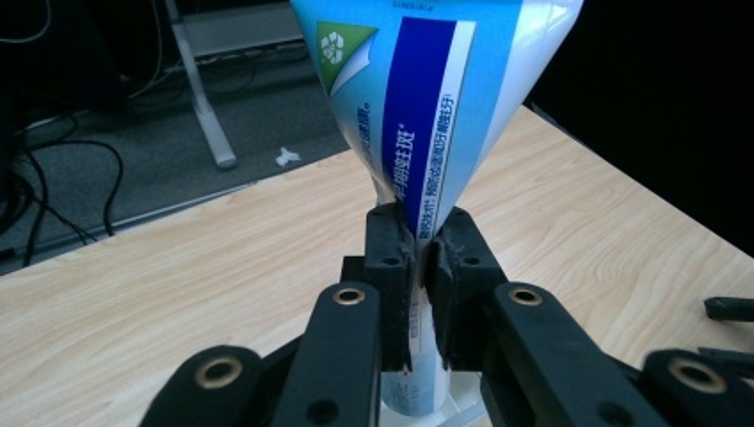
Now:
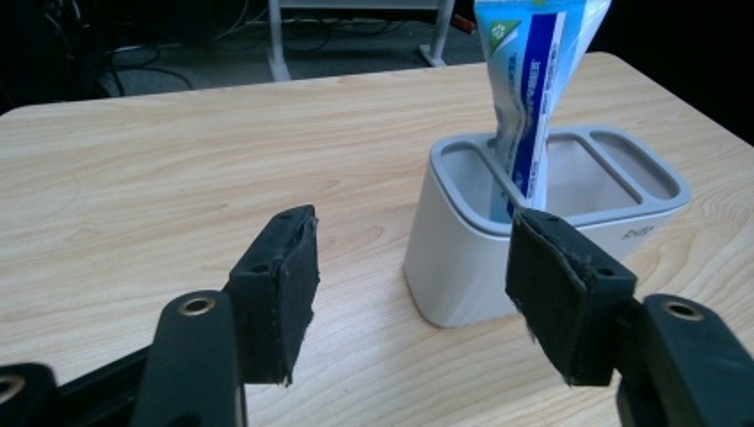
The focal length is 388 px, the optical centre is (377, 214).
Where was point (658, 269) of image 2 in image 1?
hidden
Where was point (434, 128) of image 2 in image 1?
[330, 240]
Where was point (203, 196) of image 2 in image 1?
[84, 397]
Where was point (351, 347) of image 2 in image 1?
out of view
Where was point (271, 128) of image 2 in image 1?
[157, 284]
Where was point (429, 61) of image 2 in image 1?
hidden
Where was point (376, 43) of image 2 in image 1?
[303, 69]
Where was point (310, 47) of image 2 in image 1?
[236, 86]
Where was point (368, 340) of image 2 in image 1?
out of view
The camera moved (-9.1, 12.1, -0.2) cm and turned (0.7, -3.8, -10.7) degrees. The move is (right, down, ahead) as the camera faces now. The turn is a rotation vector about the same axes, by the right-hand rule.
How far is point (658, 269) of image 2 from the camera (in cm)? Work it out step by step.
In image 1: hidden, so can't triangulate
Depth ≈ 33.0 cm
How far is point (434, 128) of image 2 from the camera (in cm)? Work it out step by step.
In image 1: (330, 240)
Lens distortion: small
With the camera's turn undone = (330, 240) rotated by (-0.7, 3.8, 10.7) degrees = (351, 238)
Disparity in y = 238 - 128 = 110 px
Pixels from centre = 238 - 214 = 24 px
Depth = (focal length * move down - pixels from centre * move ahead) / disparity = (388 * 12.1 - 24 * (-0.2)) / 110 = (4694.8 - (-4.8)) / 110 = 4699.6 / 110 = 42.7 cm
